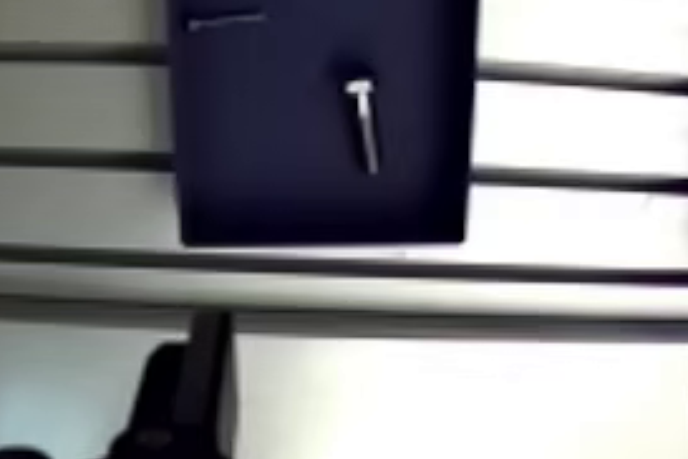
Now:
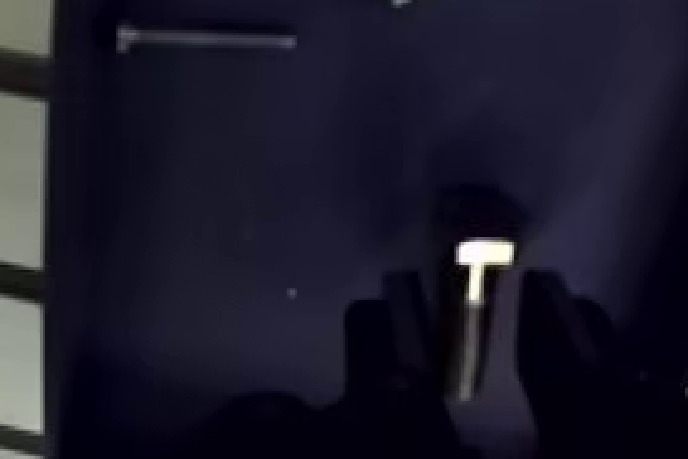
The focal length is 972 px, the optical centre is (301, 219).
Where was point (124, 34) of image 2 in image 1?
[192, 23]
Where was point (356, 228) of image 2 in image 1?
[308, 97]
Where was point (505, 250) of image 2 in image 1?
[368, 84]
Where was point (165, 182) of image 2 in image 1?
[219, 91]
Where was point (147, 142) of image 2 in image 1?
[209, 73]
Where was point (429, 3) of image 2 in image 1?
out of view
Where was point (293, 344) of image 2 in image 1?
[291, 164]
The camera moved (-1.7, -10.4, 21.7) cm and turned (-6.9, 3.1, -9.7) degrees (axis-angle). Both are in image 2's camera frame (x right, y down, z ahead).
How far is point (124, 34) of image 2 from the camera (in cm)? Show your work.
Match in image 1: (192, 23)
Lens distortion: small
Without the rotation = (192, 23) rotated by (6.9, -3.1, 9.7) degrees = (180, -125)
Parallax in y = -125 - 34 = -159 px
Pixels from centre = -125 - 219 = -344 px
Depth = (focal length * move down - pixels from centre * move ahead) / parallax = (972 * (-10.4) - (-344) * 21.7) / (-159) = (-10108.8 - (-7464.8)) / (-159) = -2644 / (-159) = 16.6 cm
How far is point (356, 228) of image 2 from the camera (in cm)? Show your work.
Match in image 1: (308, 97)
Lens distortion: small
Without the rotation = (308, 97) rotated by (6.9, -3.1, 9.7) degrees = (286, -25)
Parallax in y = -25 - 228 = -253 px
Pixels from centre = -25 - 219 = -244 px
Depth = (focal length * move down - pixels from centre * move ahead) / parallax = (972 * (-10.4) - (-244) * 21.7) / (-253) = (-10108.8 - (-5294.8)) / (-253) = -4814 / (-253) = 19.0 cm
